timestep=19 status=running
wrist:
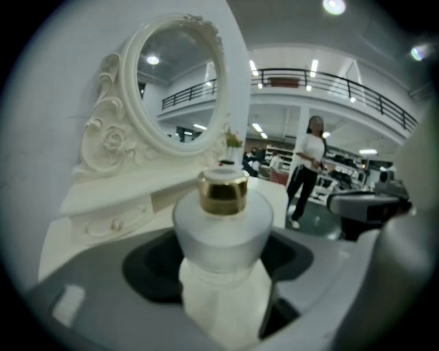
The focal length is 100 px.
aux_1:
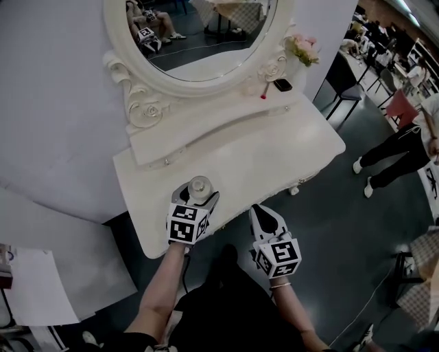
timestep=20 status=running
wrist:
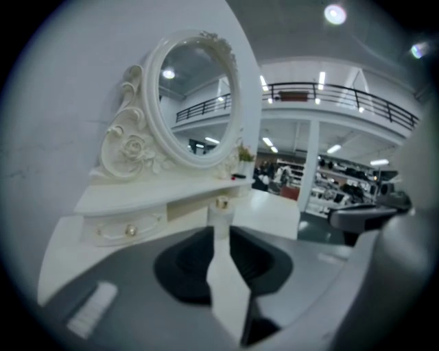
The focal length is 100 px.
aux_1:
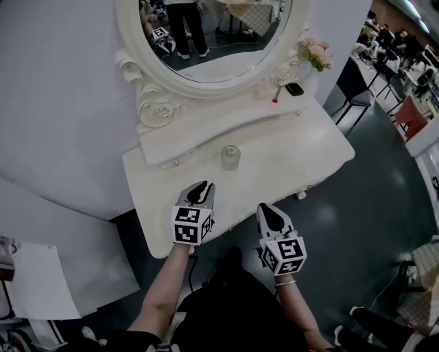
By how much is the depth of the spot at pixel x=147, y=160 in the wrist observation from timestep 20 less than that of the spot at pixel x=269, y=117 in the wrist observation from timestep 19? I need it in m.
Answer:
3.18
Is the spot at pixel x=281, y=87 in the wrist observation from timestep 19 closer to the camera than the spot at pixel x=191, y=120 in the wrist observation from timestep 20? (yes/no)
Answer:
Yes.
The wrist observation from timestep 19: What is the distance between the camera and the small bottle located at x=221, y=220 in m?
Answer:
0.07
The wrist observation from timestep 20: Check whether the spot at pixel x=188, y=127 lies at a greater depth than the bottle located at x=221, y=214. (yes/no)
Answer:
Yes.
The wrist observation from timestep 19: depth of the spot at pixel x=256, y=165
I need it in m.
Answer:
3.67
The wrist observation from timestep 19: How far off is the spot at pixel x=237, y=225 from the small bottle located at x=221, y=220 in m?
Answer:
0.01
